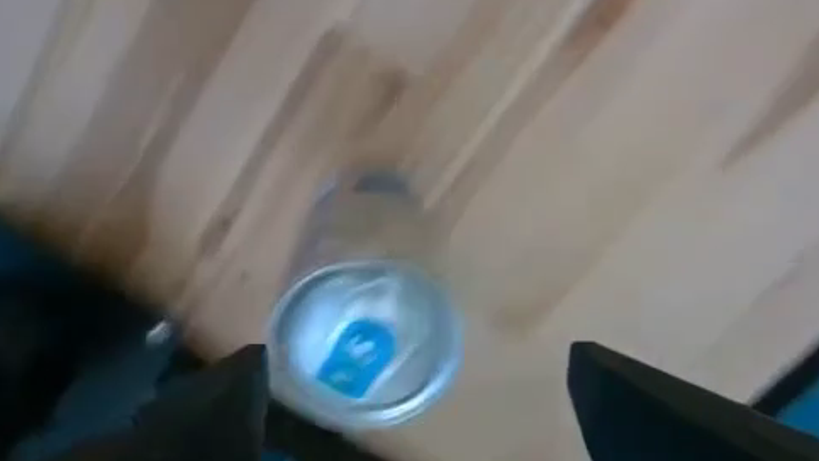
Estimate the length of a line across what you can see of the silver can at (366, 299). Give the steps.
Physical size ≈ 4.6 cm
Edge pixels: (275, 306), (446, 293)
Apparent size = √((446 - 275)² + (306 - 293)²) = 171 px
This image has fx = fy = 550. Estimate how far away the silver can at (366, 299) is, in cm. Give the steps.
Distance = focal length · physical size / apparent size = 550 · 4.6 / 171 = 14.8 cm
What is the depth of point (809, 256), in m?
0.290
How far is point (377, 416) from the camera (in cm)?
16.2
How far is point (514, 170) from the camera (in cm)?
26.8
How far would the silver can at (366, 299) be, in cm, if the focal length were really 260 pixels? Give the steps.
Distance = focal length · physical size / apparent size = 260 · 4.6 / 171 = 7.0 cm
